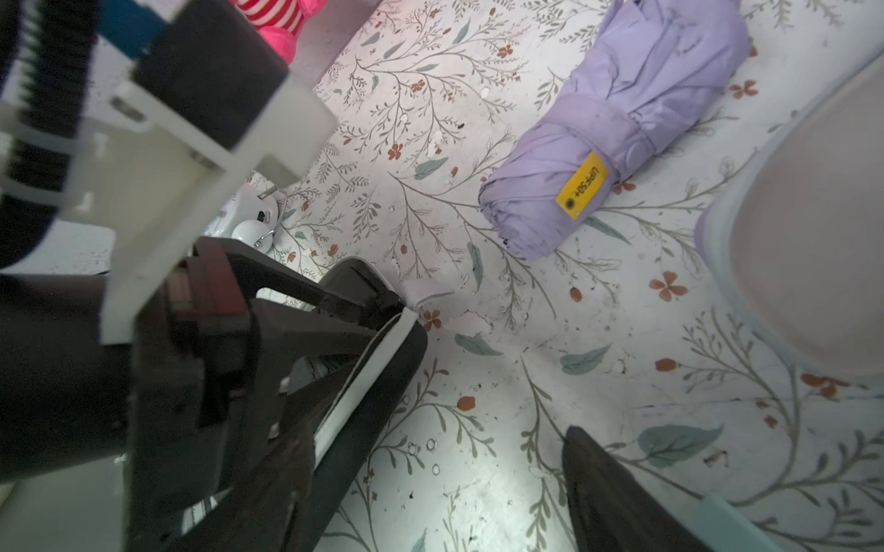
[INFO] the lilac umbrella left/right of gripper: right
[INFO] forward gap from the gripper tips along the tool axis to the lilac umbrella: 10.4 centimetres
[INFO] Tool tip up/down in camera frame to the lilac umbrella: up
